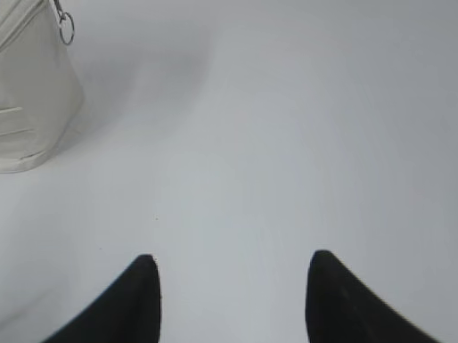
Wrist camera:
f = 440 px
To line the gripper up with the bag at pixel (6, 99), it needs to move 18cm left.
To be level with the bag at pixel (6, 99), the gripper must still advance 27cm.
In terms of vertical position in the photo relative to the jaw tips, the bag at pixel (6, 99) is further up.
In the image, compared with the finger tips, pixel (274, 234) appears higher.
